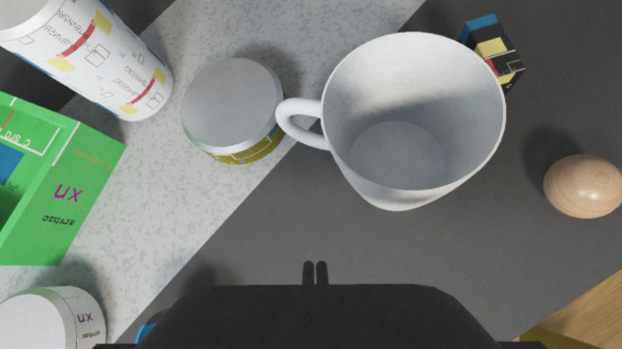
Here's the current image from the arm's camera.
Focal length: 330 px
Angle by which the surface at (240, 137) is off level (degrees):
1
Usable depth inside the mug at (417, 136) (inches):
3.6
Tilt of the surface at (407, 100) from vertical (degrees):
6
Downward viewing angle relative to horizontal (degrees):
71
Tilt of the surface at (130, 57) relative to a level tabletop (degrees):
90
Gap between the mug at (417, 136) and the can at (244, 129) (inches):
0.6
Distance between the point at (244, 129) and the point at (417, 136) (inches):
5.2
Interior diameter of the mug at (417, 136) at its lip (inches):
3.4
